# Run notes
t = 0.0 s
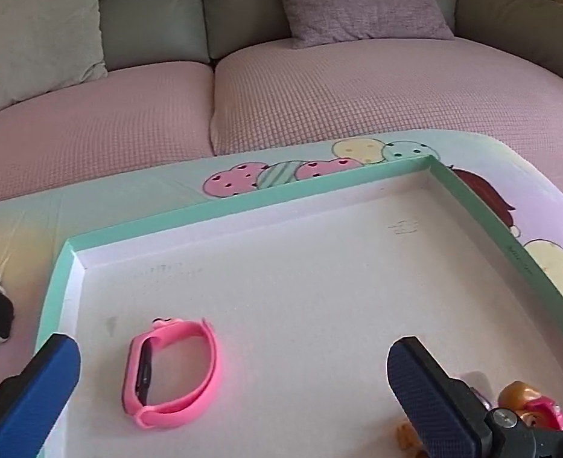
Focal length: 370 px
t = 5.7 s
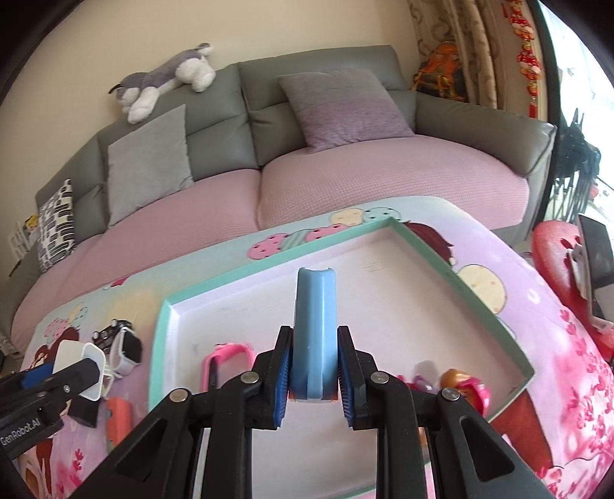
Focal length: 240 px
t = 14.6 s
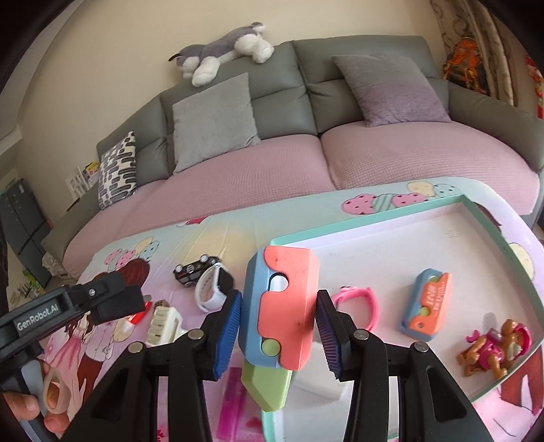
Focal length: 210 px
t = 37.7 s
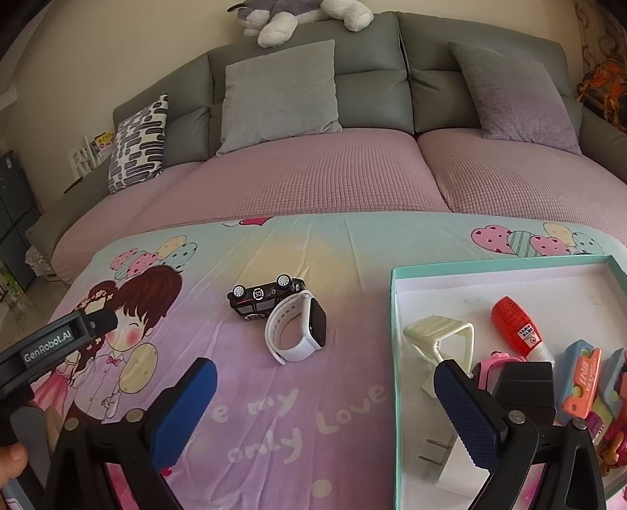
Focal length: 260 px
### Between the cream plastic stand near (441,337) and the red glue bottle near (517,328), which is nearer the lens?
The cream plastic stand.

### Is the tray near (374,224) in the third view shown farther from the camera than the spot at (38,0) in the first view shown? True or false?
False.

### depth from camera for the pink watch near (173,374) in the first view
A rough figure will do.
19 cm.

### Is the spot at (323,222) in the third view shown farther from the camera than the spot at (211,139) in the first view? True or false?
False.

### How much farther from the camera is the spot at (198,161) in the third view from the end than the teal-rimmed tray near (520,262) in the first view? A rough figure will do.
56 cm.

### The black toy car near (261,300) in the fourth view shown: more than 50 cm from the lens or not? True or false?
False.

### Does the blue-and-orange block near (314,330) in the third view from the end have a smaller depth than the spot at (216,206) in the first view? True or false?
True.

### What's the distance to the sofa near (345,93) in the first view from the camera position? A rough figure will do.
49 cm.

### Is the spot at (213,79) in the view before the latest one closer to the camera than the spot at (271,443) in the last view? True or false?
False.

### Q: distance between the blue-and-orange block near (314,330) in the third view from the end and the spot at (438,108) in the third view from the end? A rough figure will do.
110 cm.

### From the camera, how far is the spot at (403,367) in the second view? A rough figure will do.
17 cm.

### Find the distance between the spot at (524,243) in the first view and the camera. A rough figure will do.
23 cm.

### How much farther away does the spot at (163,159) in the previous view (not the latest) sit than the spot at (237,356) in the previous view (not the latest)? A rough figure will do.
79 cm.

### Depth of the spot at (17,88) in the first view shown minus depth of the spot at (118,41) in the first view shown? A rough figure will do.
-12 cm.

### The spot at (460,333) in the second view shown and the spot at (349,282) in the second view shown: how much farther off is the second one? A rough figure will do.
7 cm.

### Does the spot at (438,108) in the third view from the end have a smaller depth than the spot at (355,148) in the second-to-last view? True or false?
False.

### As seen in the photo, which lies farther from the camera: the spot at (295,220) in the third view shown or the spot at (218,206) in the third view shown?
The spot at (218,206) in the third view shown.

